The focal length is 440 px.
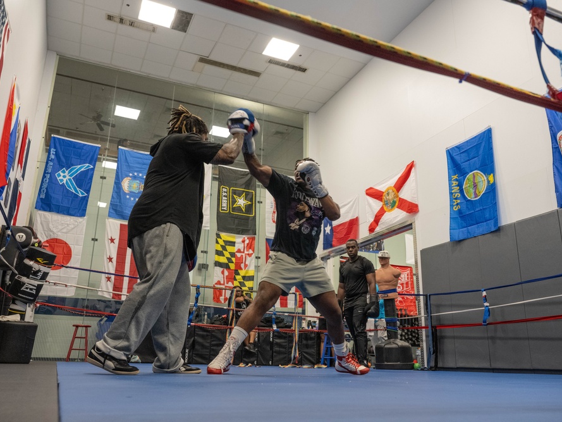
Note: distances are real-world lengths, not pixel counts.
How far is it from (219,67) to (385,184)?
3.68 metres

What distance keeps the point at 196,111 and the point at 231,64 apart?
1240mm

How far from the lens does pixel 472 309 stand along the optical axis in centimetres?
441

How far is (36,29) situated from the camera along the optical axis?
601cm

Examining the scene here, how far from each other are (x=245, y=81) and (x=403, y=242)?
5451 mm

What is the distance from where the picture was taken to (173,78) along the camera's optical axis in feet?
27.5

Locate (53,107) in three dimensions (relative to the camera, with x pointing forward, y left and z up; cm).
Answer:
(756, 383, 174)

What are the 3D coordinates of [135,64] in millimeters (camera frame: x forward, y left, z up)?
(8001, 2602, 2627)

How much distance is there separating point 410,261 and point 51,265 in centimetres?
805

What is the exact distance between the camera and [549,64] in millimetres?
4448

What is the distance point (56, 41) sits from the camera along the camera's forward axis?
7.42 m

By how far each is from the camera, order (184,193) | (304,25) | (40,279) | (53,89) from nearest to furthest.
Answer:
(304,25), (184,193), (40,279), (53,89)

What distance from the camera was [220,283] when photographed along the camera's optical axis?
292 inches

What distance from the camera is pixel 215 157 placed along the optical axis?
81.6 inches

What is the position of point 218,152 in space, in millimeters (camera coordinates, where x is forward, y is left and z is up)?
(2071, 291, 271)

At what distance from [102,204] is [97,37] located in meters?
2.73

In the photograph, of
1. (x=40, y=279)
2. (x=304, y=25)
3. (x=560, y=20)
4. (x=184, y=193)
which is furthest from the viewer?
(x=40, y=279)

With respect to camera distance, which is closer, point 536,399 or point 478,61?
point 536,399

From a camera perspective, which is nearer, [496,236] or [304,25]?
[304,25]

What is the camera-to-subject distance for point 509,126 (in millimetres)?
4724

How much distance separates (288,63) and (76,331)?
5416 millimetres

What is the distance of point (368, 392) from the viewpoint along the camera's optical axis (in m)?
1.43

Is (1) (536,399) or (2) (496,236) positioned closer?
(1) (536,399)
